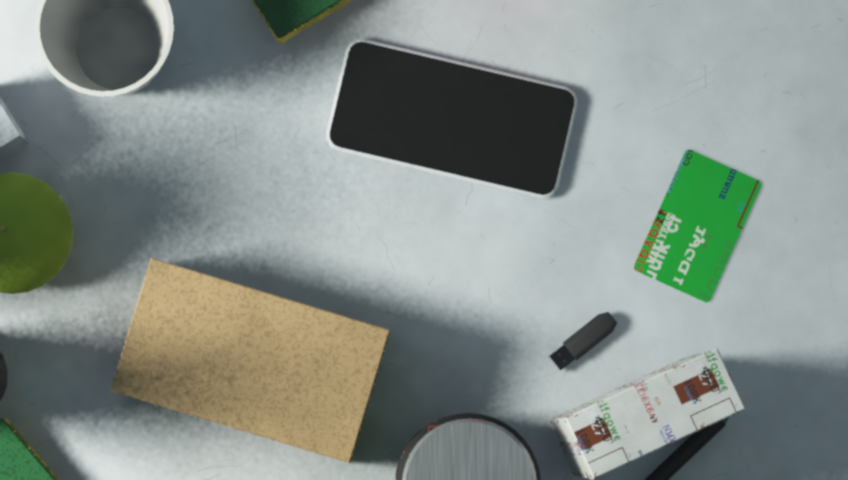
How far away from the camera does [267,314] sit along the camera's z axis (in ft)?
6.121

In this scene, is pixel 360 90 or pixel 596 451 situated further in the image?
pixel 360 90

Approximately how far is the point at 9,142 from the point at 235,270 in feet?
0.547

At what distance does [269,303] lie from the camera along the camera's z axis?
1866 mm

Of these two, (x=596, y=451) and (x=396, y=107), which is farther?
(x=396, y=107)

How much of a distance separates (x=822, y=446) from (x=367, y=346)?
306 millimetres

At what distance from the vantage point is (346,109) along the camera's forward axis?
1.937m

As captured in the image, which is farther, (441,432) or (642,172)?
(642,172)

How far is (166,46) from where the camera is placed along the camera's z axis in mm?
1842

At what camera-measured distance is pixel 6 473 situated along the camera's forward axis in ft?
6.232

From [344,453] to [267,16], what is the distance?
0.928 feet

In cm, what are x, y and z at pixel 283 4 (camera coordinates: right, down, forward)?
(-8.9, -14.9, 191.7)

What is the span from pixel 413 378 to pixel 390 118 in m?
0.167

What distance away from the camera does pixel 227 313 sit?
1.865m

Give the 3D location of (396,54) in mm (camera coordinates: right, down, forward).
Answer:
(-18, -119, 1940)

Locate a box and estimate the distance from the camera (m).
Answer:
[250,360], 1.864 m

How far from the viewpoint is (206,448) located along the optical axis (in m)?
1.929

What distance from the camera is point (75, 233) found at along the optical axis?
193.7 centimetres
